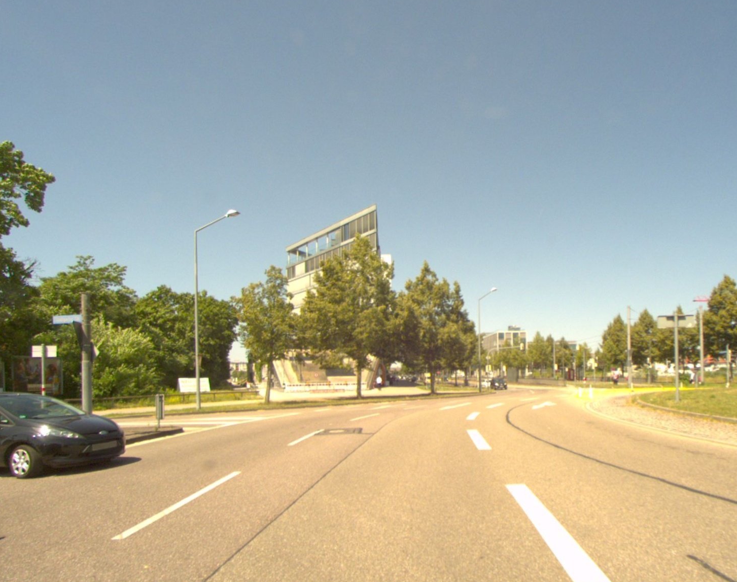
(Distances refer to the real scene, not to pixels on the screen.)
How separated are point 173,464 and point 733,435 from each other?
11899 mm

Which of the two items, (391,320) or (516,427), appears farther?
(391,320)

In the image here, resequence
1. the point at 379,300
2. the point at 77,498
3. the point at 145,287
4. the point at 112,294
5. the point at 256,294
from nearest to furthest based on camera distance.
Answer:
the point at 77,498, the point at 256,294, the point at 379,300, the point at 112,294, the point at 145,287

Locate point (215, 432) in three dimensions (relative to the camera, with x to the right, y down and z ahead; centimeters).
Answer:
(-471, 448, 1478)

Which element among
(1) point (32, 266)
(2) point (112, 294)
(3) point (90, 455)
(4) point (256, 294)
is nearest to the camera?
(3) point (90, 455)

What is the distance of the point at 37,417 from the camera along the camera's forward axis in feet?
32.1

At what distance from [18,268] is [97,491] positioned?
24209 millimetres

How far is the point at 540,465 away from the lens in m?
7.28

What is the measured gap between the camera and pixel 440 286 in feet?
137

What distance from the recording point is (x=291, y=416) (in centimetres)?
2063

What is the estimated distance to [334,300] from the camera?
34879 mm

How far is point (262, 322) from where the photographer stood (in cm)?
2868

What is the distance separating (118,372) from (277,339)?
13822mm

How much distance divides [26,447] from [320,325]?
88.1ft

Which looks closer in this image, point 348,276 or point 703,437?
point 703,437

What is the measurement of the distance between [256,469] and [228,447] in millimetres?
3298

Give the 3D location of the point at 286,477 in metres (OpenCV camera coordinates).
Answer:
(-1.31, 3.05, 7.42)

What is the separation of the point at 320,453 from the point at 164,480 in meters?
3.04

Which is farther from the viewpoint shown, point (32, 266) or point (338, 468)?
point (32, 266)

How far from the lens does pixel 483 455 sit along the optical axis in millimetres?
8582

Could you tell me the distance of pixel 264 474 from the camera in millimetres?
7887

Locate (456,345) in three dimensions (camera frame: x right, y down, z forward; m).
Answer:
(8.50, 5.01, 42.51)

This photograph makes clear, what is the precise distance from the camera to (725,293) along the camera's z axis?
5756cm
